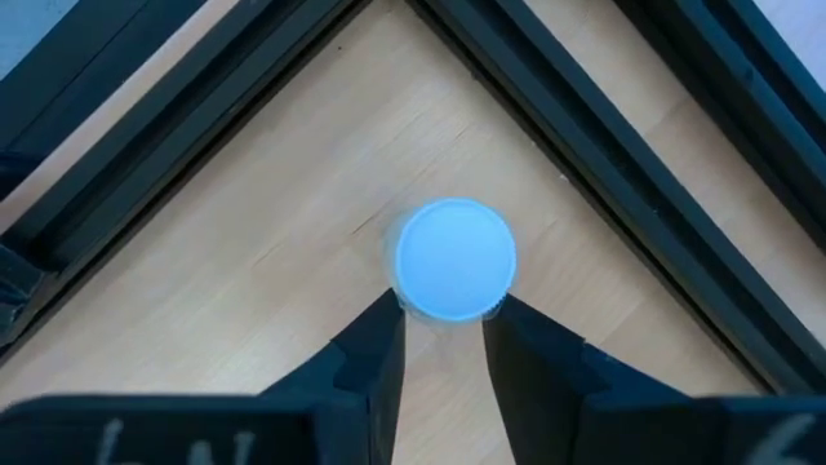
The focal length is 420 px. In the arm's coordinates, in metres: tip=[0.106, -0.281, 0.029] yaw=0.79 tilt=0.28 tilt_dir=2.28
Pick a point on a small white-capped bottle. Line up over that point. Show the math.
Small white-capped bottle: at (454, 258)
Spot straight below the gripper: (453, 303)
Gap right in the image ~ -0.002 m
Gap up in the image ~ 0.015 m
Image right, in the arm's axes = (cos(yaw), sin(yaw)) = (cos(0.79), sin(0.79)) = (0.704, 0.710)
Image up, in the arm's axes = (-sin(yaw), cos(yaw)) = (-0.710, 0.704)
Move = gap right * image right + gap up * image up = -0.002 * (0.704, 0.710) + 0.015 * (-0.710, 0.704) = (-0.012, 0.009) m
New position = tip + move = (0.106, -0.281) + (-0.012, 0.009) = (0.094, -0.272) m
Length of the move = sqrt((-0.012)**2 + 0.009**2) = 0.015 m
Already lined up (within 0.02 m)? 0.015 < 0.02, so yes
